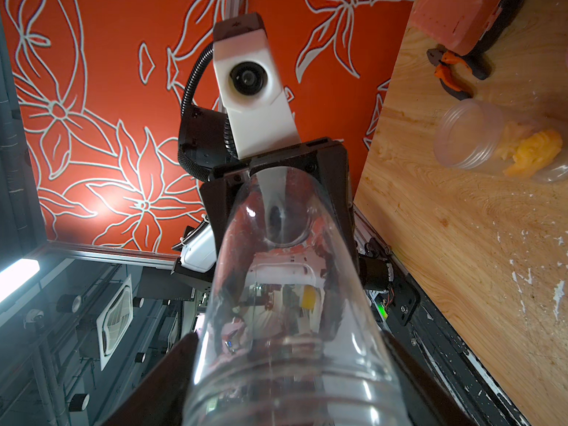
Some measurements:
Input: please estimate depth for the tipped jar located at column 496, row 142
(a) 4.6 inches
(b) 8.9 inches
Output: (b) 8.9 inches
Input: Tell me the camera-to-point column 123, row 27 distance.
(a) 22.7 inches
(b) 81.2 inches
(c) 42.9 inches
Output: (a) 22.7 inches
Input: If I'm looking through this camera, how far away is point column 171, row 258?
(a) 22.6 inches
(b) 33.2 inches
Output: (b) 33.2 inches
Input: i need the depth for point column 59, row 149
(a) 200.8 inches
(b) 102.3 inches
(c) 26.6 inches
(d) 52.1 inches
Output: (c) 26.6 inches
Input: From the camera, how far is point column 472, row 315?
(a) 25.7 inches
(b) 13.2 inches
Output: (b) 13.2 inches
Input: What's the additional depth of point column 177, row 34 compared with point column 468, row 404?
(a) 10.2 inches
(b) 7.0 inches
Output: (a) 10.2 inches
